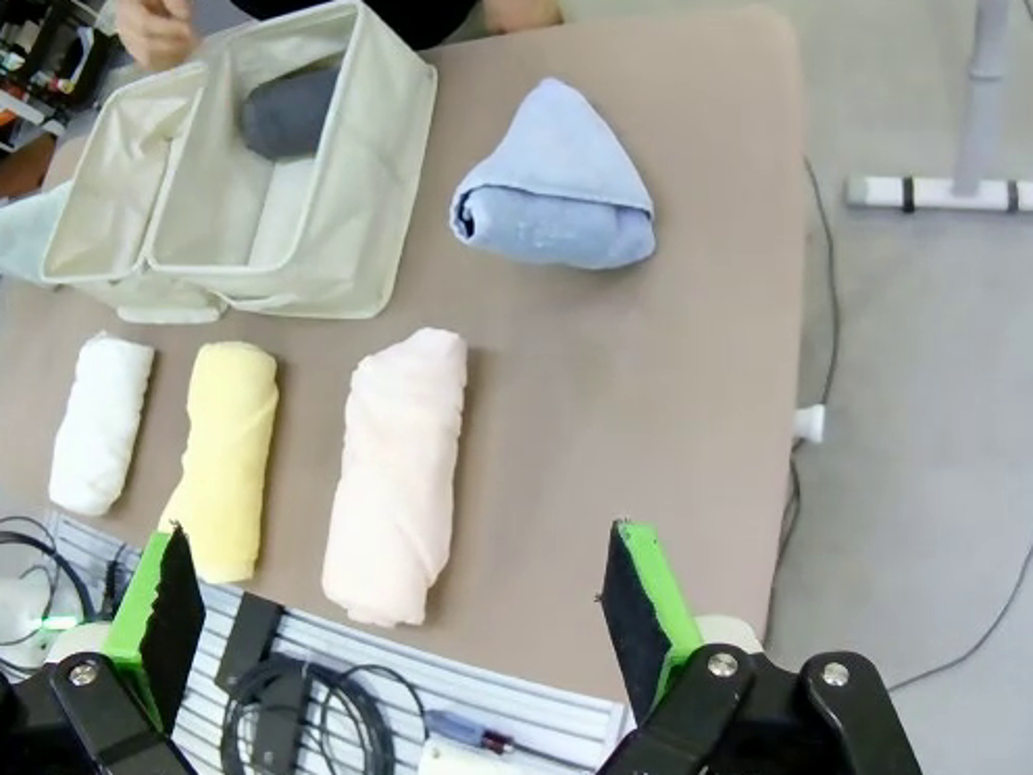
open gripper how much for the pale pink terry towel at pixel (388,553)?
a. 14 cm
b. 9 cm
b
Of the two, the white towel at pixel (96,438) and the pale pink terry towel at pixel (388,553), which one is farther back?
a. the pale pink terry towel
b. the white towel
b
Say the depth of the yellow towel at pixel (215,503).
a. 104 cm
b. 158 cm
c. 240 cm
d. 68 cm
d
